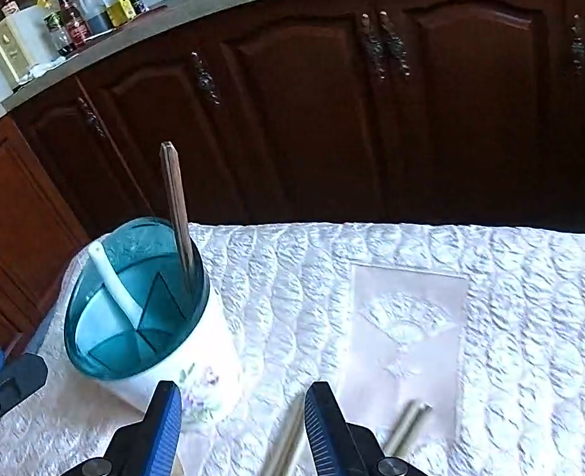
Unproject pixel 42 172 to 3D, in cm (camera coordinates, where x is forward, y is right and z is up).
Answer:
(120.0, -88.2, 26.9)

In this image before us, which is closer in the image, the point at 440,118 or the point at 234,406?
the point at 234,406

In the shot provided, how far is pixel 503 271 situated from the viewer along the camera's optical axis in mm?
288

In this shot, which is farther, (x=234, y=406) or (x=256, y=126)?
(x=256, y=126)

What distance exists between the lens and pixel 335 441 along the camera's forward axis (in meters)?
0.089

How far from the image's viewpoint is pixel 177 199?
0.762 ft

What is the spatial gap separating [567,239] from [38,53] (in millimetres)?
1596

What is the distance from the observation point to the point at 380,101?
81.5cm

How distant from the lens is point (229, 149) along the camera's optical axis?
100.6 cm

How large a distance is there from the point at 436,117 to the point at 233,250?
62.4cm

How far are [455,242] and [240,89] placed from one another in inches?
28.00

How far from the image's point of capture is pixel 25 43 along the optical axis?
1071 mm

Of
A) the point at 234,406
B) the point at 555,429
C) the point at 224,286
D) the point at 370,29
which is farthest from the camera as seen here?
the point at 370,29

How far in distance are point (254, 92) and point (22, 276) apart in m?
0.986

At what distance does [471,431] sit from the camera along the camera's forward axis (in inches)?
9.29

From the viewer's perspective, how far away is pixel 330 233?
35.8 cm

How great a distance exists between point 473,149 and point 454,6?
0.324 m

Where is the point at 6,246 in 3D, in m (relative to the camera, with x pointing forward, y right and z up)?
(1.064, -0.944, 0.004)

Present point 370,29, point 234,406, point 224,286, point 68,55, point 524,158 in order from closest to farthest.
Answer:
point 234,406 → point 224,286 → point 370,29 → point 524,158 → point 68,55

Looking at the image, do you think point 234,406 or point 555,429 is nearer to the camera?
point 555,429

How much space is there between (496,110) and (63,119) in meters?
1.174

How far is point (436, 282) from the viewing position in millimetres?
308

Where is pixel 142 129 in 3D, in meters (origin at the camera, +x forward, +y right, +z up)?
(1.017, -0.406, 0.315)
